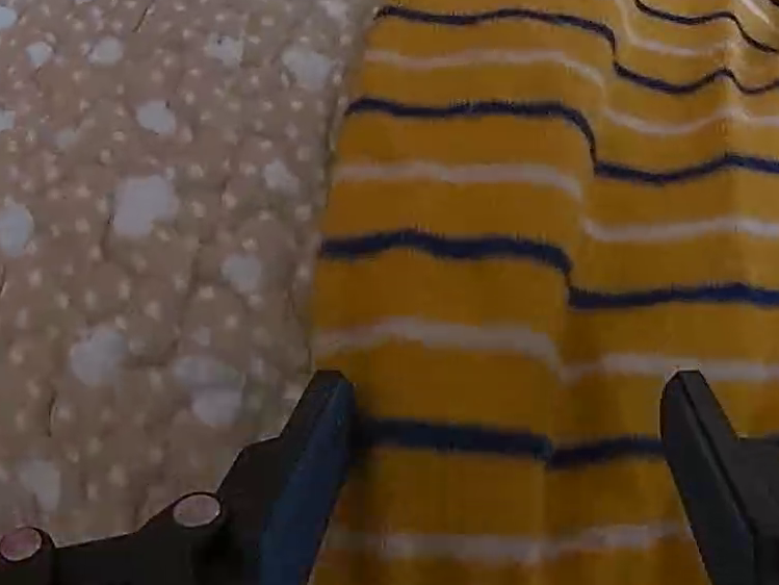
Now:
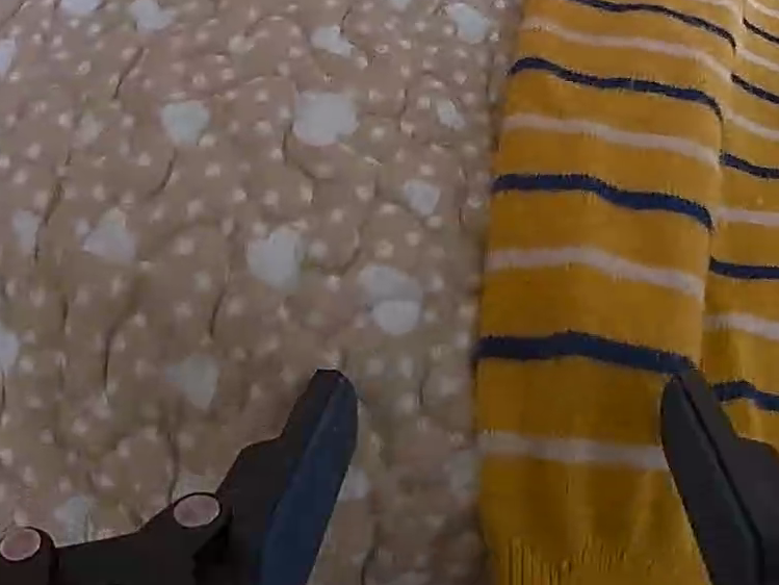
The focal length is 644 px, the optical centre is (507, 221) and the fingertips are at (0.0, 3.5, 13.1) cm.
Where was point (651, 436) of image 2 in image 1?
[488, 525]
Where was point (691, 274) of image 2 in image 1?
[533, 330]
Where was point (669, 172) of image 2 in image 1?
[511, 207]
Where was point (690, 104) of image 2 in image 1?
[543, 120]
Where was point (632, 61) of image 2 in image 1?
[478, 81]
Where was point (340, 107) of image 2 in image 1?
[159, 190]
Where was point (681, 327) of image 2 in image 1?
[522, 396]
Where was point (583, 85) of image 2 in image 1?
[417, 120]
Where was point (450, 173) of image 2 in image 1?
[278, 242]
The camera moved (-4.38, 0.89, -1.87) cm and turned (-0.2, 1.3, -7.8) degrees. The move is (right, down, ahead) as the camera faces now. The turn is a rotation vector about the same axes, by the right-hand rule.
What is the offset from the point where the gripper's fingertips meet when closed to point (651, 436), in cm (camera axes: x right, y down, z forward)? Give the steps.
In image 1: (488, 525)
Lens distortion: large, but it mostly cancels out here
With the camera's turn undone = (488, 525) rotated by (0.2, -1.3, 7.8) degrees = (433, 516)
Parallax in x = 433 - 651 = -218 px
Pixels from centre = 433 - 507 = -74 px
Depth = (focal length * move right - pixels from centre * move ahead) / parallax = (644 * (-4.38) - (-74) * (-1.87)) / (-218) = (-2820.72 - 138.38) / (-218) = -2959.1 / (-218) = 13.6 cm
Right of the camera: about 3.2 cm
Down from the camera: about 4.8 cm
Offset = (right, down, depth) - fingertips = (3.2, 4.8, 13.6) - (0.0, 3.5, 13.1) = (3.2, 1.3, 0.5) cm
Between the fingers? maybe
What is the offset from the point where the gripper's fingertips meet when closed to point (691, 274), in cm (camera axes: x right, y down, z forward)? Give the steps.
In image 1: (533, 330)
Lens distortion: small
With the camera's turn undone = (533, 330) rotated by (0.2, -1.3, 7.8) degrees = (504, 329)
Parallax in x = 504 - 691 = -187 px
Pixels from centre = 504 - 507 = -3 px
Depth = (focal length * move right - pixels from centre * move ahead) / parallax = (644 * (-4.38) - (-3) * (-1.87)) / (-187) = (-2820.72 - 5.61) / (-187) = -2826.33 / (-187) = 15.1 cm
Right of the camera = (x - centre x) * depth / focal length = (691 - 507) * 15.1 / 644 = 4.3 cm
Down from the camera = (y - centre y) * depth / focal length = (274 - 221) * 15.1 / 644 = 1.2 cm
Offset = (right, down, depth) - fingertips = (4.3, 1.2, 15.1) - (0.0, 3.5, 13.1) = (4.3, -2.3, 2.0) cm
Between the fingers? no
